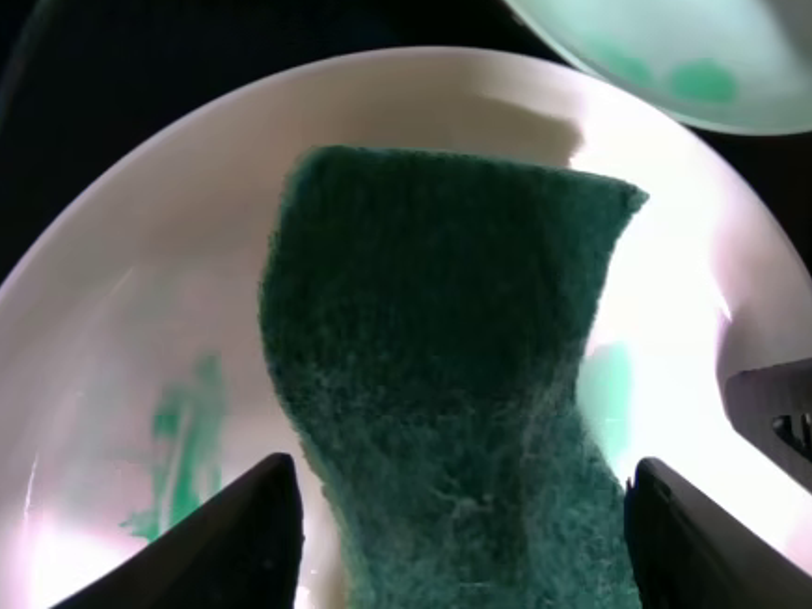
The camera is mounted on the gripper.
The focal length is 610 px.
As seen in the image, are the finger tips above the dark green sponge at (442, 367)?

no

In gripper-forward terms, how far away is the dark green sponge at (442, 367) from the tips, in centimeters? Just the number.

1.1

